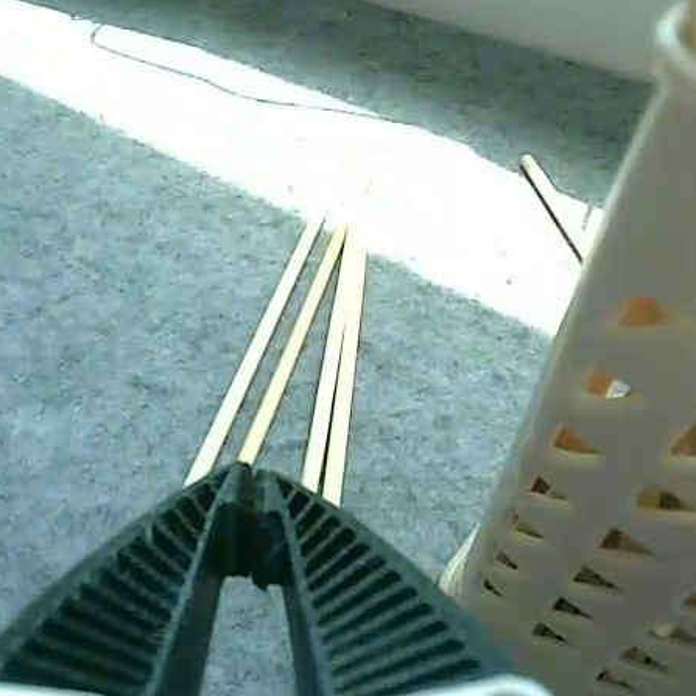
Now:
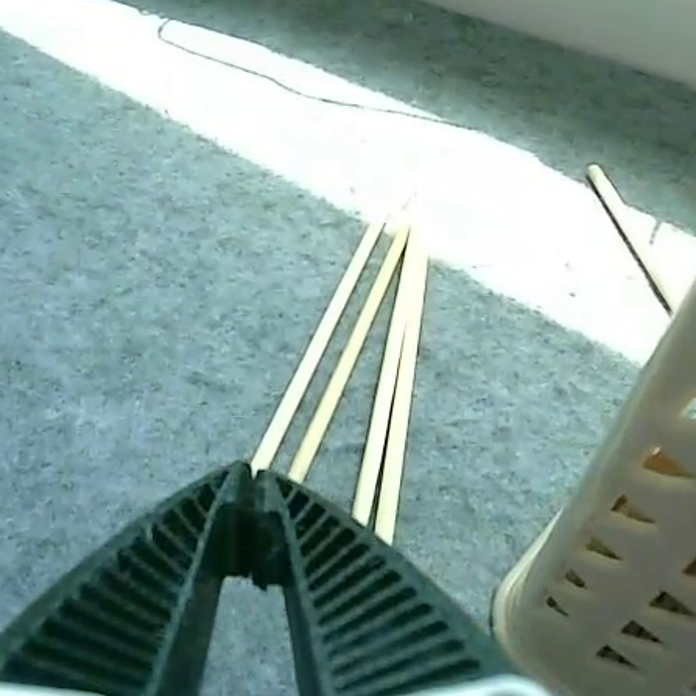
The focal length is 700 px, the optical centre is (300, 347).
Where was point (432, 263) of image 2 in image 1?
[370, 258]
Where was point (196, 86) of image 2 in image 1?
[131, 90]
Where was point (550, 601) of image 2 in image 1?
[486, 584]
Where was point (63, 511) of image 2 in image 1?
[0, 522]
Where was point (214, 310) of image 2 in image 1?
[153, 314]
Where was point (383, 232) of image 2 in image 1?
[322, 230]
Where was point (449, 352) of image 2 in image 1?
[389, 344]
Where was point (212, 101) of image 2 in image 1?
[148, 105]
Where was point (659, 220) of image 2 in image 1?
[591, 206]
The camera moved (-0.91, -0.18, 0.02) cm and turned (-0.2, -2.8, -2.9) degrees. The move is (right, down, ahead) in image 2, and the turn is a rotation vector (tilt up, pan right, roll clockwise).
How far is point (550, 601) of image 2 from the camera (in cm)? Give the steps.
In image 1: (486, 584)
Lens distortion: small
Corrected for the turn = (486, 584) rotated by (0.2, 2.8, 2.9) degrees = (510, 595)
Parallax in x = 510 - 550 = -40 px
Pixels from centre = 510 - 300 = 210 px
Depth = (focal length × move right - pixels from centre × move ahead) / parallax = (700 × (-0.91) - 210 × 0.02) / (-40) = (-637 - 4.2) / (-40) = -641.2 / (-40) = 16.0 cm
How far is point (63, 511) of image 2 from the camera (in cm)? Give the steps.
In image 1: (0, 522)
Lens distortion: small
Corrected for the turn = (0, 522) rotated by (0.2, 2.8, 2.9) degrees = (32, 502)
Parallax in x = 32 - 63 = -31 px
Pixels from centre = 32 - 300 = -268 px
Depth = (focal length × move right - pixels from centre × move ahead) / parallax = (700 × (-0.91) - (-268) × 0.02) / (-31) = (-637 - (-5.36)) / (-31) = -631.64 / (-31) = 20.4 cm
